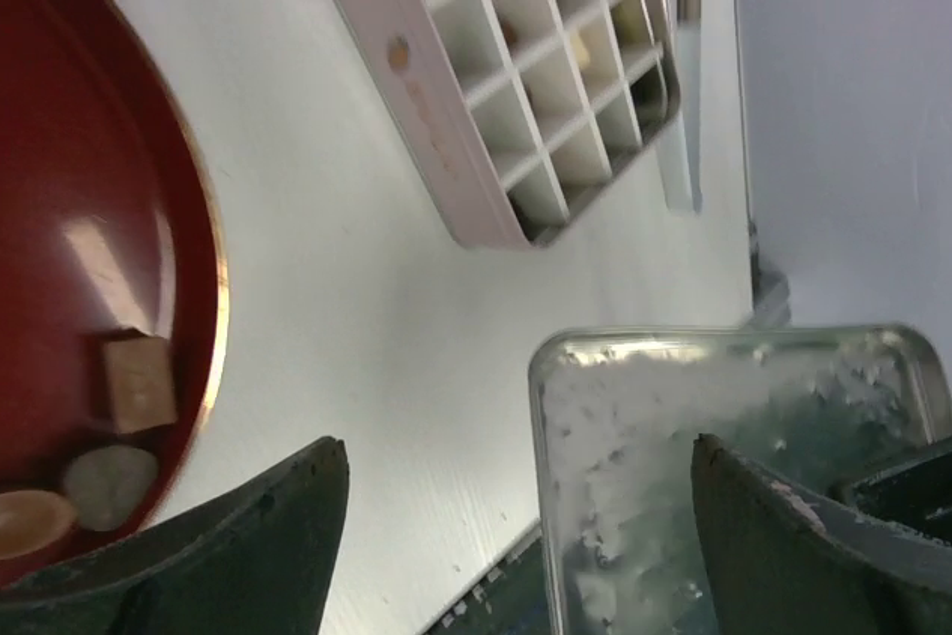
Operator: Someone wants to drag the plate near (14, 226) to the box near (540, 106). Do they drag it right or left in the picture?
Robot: right
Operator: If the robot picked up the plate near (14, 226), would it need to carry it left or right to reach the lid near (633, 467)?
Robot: right
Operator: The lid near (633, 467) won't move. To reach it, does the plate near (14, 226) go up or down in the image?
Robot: down
